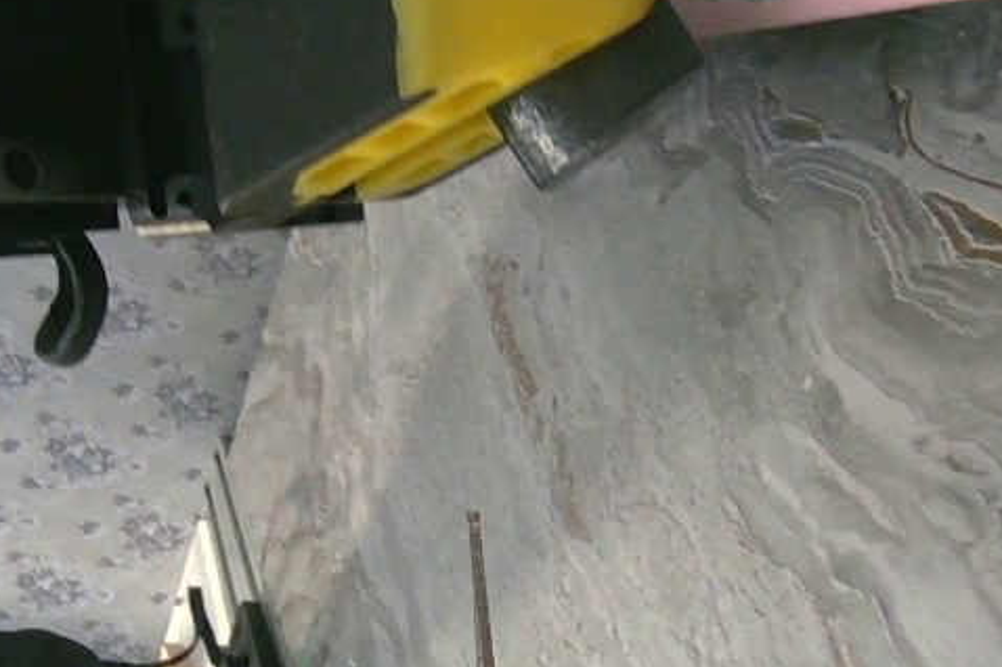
Operator: will need to grip the padlock at pixel (596, 103), how wide is it
(in cm)
Robot: 1.3 centimeters
Operator: What length does the padlock at pixel (596, 103) have?
a) 1.4 centimeters
b) 3.1 centimeters
c) 2.1 centimeters
d) 4.6 centimeters
Robot: b) 3.1 centimeters
